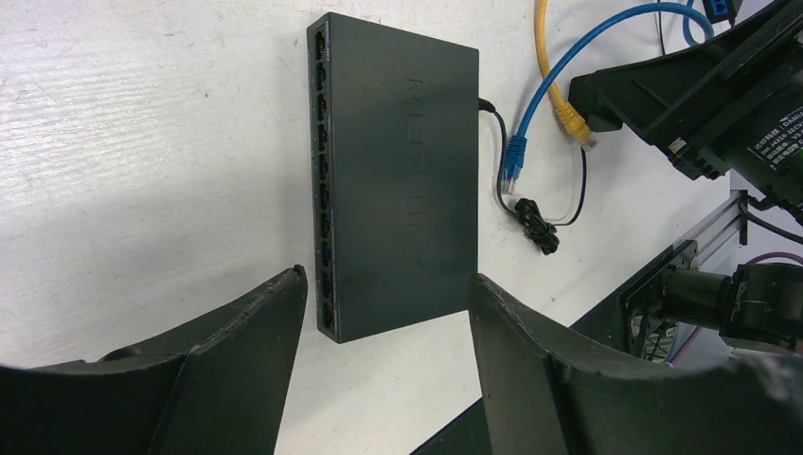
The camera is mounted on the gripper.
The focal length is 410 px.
If the yellow plug at pixel (575, 124) is towed to the left on screen, is it being pulled toward the switch at pixel (398, 171)? -> Yes
Would the yellow plug at pixel (575, 124) need a longer hook than the switch at pixel (398, 171) to pull it in to the camera? -> Yes
A rangefinder aimed at the switch at pixel (398, 171) accidentally measured the yellow plug at pixel (575, 124) instead. Is the resulting reading for the switch at pixel (398, 171) too low or too high? -> Too high
If a cloth were dragged sideways across the view toward the right, which would be the final one it met, the switch at pixel (398, 171) or the yellow plug at pixel (575, 124)? -> The yellow plug
